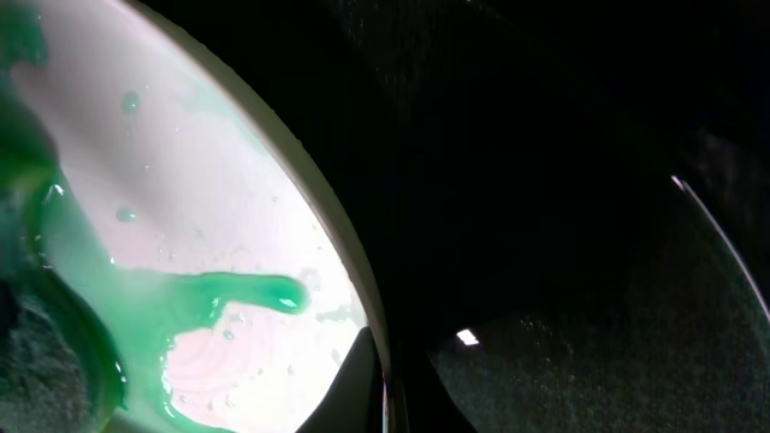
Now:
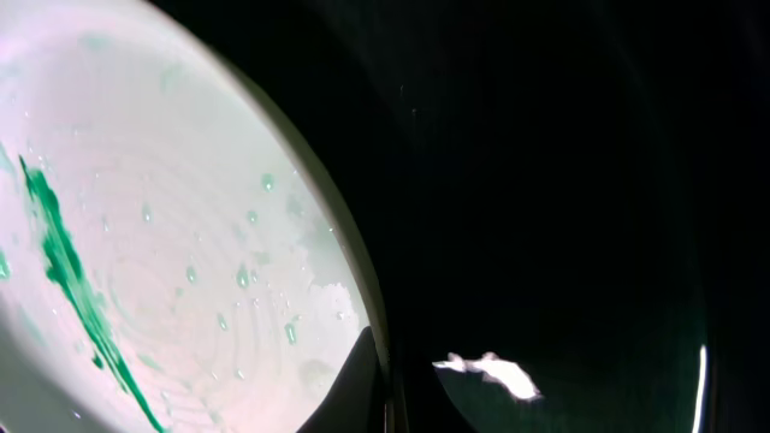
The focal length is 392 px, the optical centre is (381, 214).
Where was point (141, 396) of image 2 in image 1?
out of view
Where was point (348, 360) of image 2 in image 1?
on the gripper
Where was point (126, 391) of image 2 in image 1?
out of view
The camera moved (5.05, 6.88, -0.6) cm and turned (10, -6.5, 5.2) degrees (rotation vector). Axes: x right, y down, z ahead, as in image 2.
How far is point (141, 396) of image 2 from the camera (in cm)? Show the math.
Same point in image 1: out of view, so can't triangulate
Depth by eye ≈ 15.8 cm
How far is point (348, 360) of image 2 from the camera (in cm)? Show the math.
Same point in image 1: it moves with the camera, so can't triangulate
Depth by eye ≈ 7.5 cm
